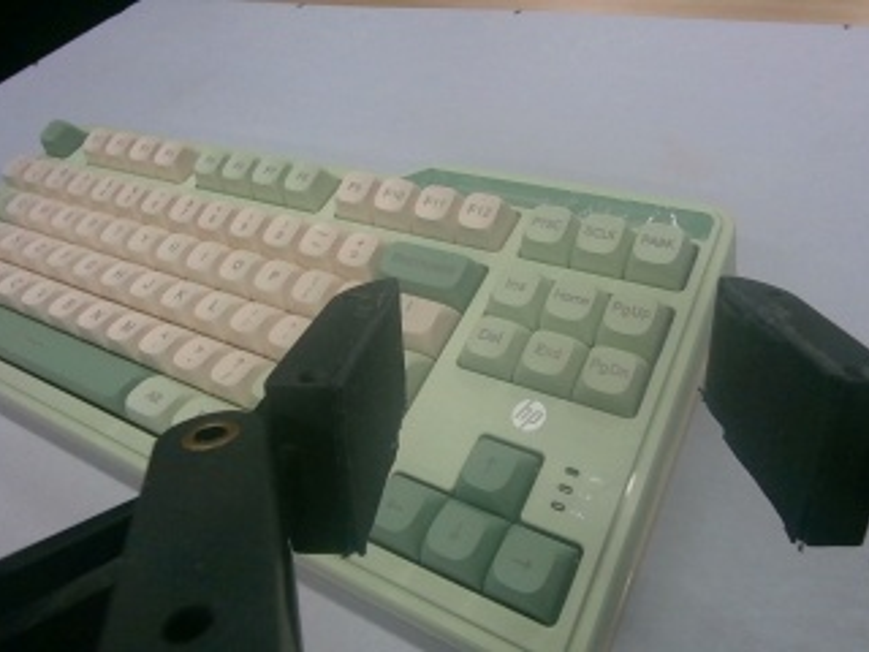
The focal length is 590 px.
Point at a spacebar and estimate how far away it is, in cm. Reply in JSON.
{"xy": [93, 373], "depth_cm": 20.8}
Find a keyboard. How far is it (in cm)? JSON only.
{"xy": [150, 251], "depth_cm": 24.3}
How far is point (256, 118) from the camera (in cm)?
36.5
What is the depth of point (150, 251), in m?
0.24
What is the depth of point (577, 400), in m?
0.17
